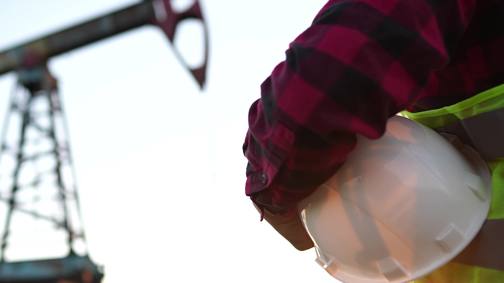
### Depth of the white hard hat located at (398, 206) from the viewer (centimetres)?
81.8 cm or so.

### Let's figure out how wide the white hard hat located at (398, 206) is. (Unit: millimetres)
Roughly 198 mm.

